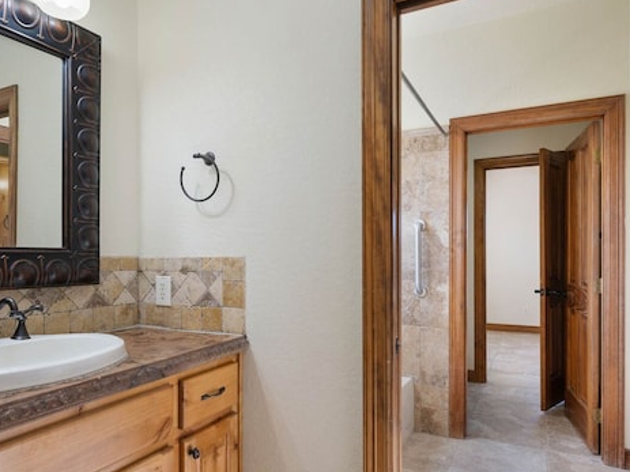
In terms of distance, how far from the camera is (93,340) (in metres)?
1.31

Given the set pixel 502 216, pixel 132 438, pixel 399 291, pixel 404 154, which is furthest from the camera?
pixel 502 216

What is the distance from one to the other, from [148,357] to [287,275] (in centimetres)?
52

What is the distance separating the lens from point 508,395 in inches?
144

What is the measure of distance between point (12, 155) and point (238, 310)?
91 centimetres

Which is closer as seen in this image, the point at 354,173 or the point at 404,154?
the point at 354,173

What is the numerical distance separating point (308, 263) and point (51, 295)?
0.90 metres

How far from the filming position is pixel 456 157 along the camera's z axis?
2.84 meters

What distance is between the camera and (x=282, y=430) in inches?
58.0

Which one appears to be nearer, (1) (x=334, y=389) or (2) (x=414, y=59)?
(1) (x=334, y=389)

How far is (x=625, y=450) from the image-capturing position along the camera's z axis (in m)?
2.43

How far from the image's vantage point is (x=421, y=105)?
2.65m

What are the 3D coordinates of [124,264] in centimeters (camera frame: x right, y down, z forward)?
(-78, 12, 171)

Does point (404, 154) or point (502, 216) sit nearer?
point (404, 154)

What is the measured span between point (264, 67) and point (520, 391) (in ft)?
11.6

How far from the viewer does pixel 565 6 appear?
8.71ft

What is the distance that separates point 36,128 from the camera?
1409mm

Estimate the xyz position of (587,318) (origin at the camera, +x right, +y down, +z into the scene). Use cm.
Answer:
(168, 52, 277)

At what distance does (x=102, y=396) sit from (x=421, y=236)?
2.30 meters

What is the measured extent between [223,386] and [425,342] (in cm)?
178

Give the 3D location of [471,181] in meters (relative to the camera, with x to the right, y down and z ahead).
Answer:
(1.47, -0.51, 4.20)

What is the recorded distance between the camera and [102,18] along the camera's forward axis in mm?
1652

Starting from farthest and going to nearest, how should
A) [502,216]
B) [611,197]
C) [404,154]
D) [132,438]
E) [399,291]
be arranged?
[502,216]
[404,154]
[611,197]
[399,291]
[132,438]
